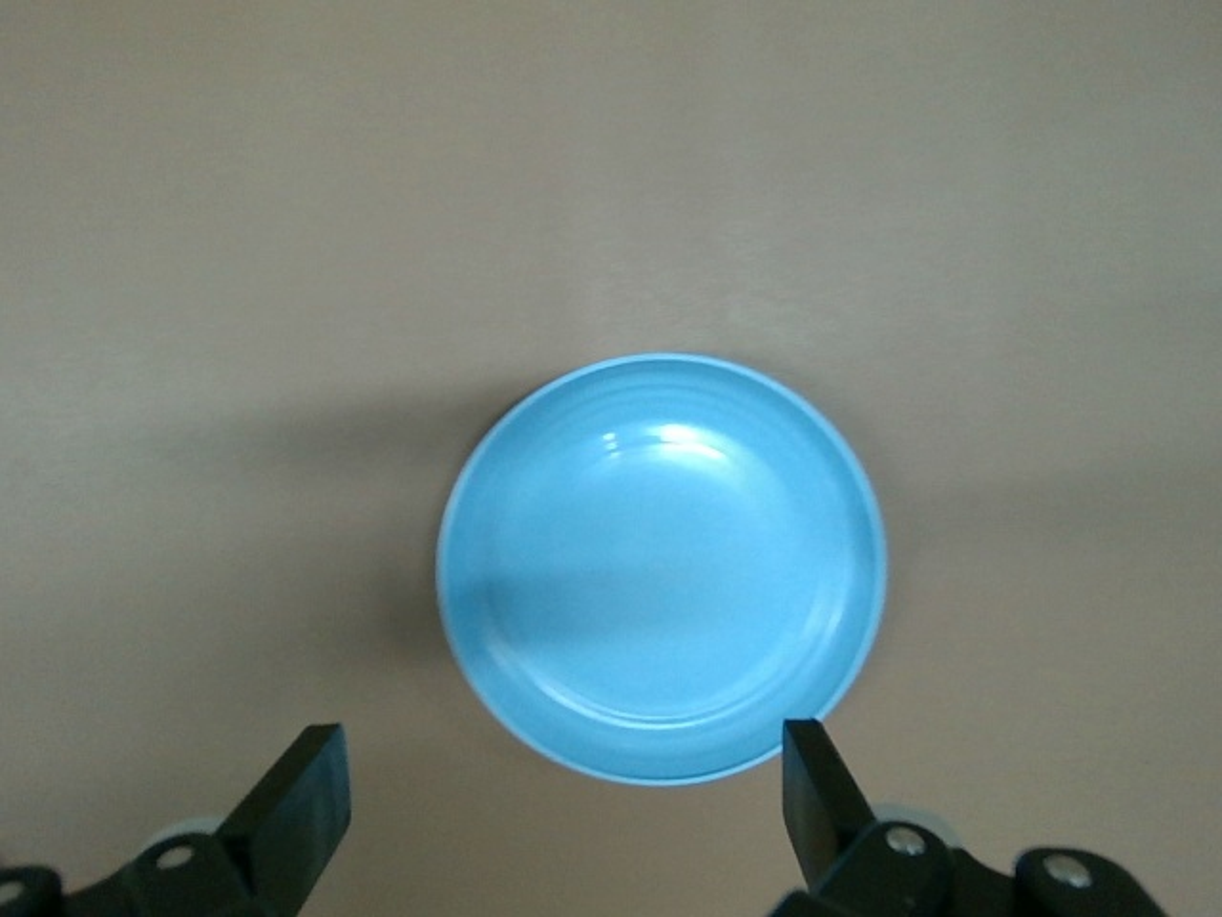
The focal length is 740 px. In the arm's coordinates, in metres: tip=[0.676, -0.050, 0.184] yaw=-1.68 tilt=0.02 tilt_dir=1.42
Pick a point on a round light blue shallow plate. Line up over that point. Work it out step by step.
Round light blue shallow plate: at (663, 554)
Spot straight below the gripper: (597, 545)
Gap right in the image: about 0.030 m
Gap up in the image: about -0.005 m
Image right, in the arm's axes = (cos(yaw), sin(yaw)) = (cos(-1.68), sin(-1.68)) = (-0.109, -0.994)
Image up, in the arm's axes = (-sin(yaw), cos(yaw)) = (0.994, -0.109)
Move = gap right * image right + gap up * image up = 0.030 * (-0.109, -0.994) + (-0.005) * (0.994, -0.109) = (-0.008, -0.029) m
Target = tip + move = (0.676, -0.050) + (-0.008, -0.029) = (0.668, -0.079) m
Distance to move = sqrt((-0.008)^2 + (-0.029)^2) = 0.030 m
Lined up before moving (within 0.02 m)? 0.030 >= 0.02, so no
